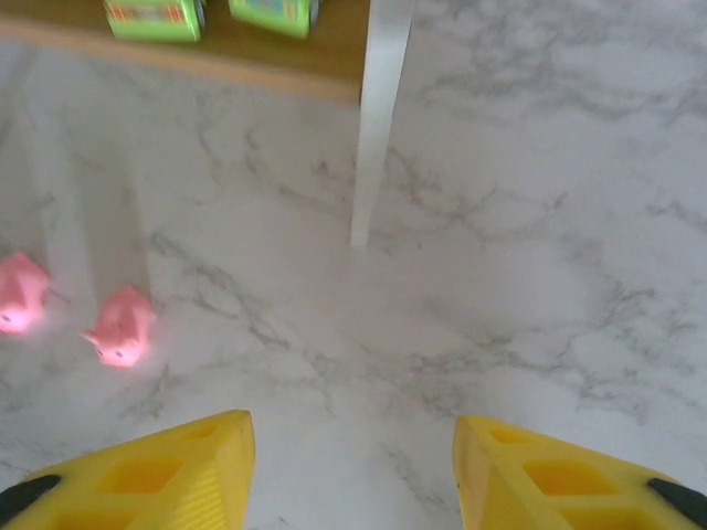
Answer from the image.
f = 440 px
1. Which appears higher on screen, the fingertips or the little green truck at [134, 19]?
In the image, the little green truck at [134, 19] appears higher than the fingertips.
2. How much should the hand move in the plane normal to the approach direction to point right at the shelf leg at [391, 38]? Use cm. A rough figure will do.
Right 1 centimeter and up 8 centimeters.
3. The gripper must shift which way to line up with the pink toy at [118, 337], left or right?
Left.
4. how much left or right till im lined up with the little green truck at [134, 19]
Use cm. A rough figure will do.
Left 8 centimeters.
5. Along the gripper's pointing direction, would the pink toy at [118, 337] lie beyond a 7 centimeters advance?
Yes.
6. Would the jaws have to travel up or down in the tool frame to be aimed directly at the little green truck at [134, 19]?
Up.
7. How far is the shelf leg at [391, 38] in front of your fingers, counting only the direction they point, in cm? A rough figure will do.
7 centimeters.
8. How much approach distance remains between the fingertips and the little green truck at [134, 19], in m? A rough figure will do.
0.10 meters.
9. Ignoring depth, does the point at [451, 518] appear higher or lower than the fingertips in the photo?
In the photo, the point at [451, 518] appears lower than the fingertips.
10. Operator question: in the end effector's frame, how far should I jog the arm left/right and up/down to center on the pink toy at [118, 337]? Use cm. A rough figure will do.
Shift 14 centimeters to the left and 7 centimeters down.
